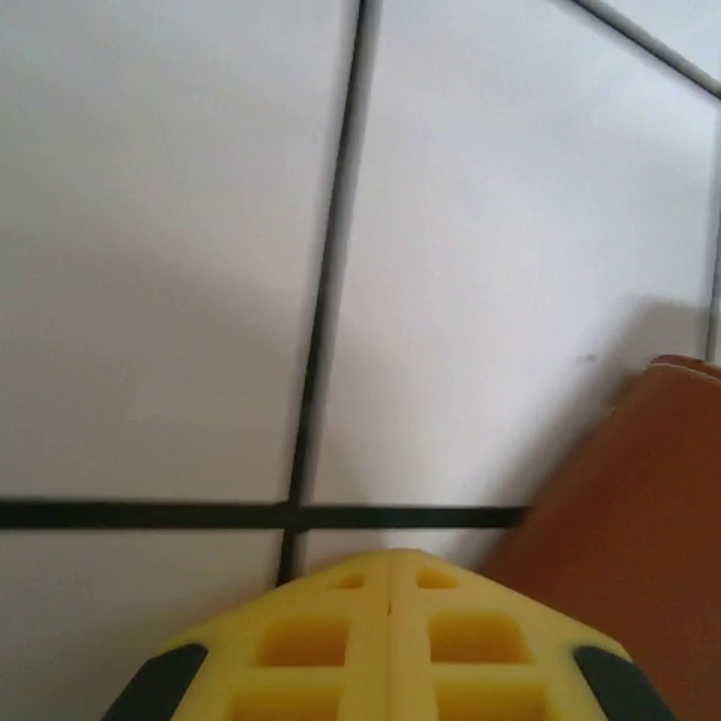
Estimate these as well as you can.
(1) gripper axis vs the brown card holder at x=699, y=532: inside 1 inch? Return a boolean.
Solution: False
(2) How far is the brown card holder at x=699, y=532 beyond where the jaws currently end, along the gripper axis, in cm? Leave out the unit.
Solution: 0.6
